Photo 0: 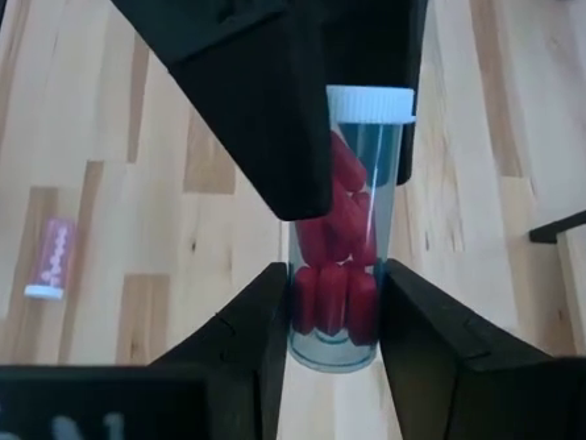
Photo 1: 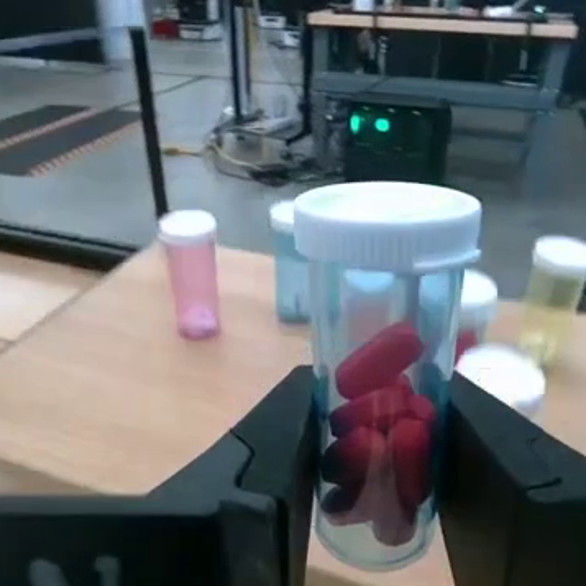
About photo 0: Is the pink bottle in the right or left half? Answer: left
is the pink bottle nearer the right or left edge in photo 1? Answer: left
